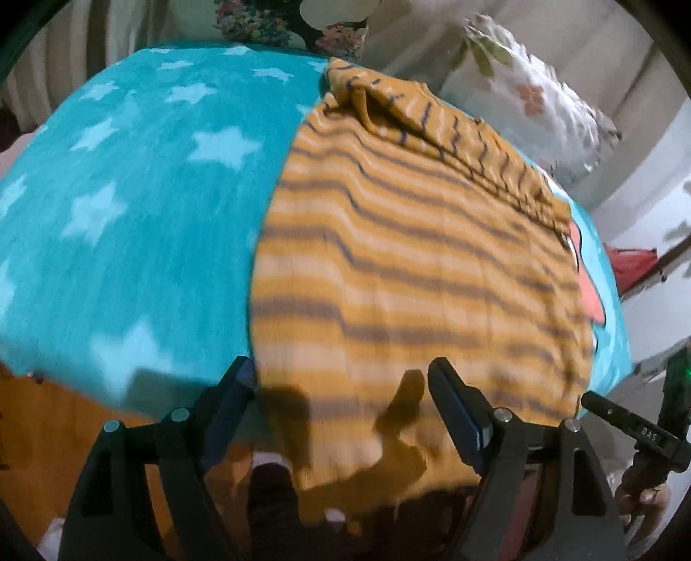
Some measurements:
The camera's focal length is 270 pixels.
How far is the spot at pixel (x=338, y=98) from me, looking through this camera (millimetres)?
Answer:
223 mm.
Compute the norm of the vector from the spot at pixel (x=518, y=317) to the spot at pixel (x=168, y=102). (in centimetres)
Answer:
39.3 cm.
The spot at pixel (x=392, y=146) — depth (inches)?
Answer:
9.1 in.
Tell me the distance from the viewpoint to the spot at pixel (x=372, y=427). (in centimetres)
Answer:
11.9 cm.
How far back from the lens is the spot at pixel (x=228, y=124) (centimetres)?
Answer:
18.6 cm.
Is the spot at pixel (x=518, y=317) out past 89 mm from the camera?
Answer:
Yes.
